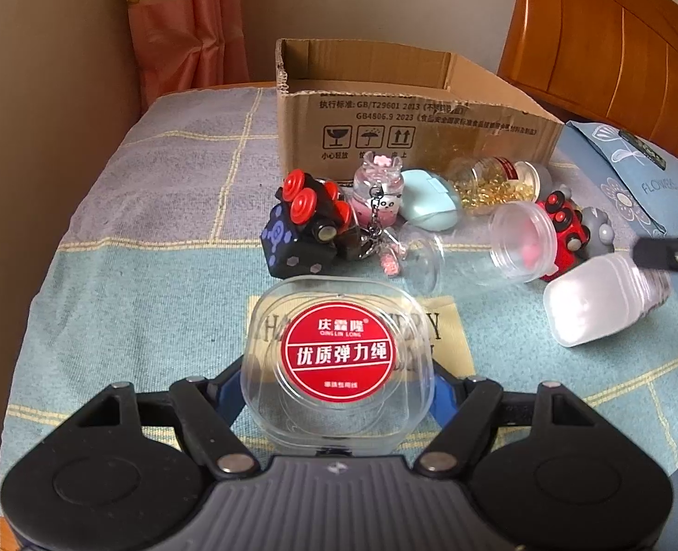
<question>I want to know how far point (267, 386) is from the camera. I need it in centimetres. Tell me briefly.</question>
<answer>In this image, the depth of point (267, 386) is roughly 11.5 centimetres.</answer>
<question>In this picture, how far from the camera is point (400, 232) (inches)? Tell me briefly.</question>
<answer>From where the picture was taken, point (400, 232) is about 9.0 inches away.</answer>
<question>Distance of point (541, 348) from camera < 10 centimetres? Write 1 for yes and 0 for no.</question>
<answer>0</answer>
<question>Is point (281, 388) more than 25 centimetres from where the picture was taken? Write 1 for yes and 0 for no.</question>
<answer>0</answer>
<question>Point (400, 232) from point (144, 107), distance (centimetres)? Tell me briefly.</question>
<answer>A straight line from point (400, 232) to point (144, 107) would be 69.6 centimetres long.</answer>
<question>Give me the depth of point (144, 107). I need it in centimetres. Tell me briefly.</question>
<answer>Measured from the camera, point (144, 107) is 60.9 centimetres away.</answer>
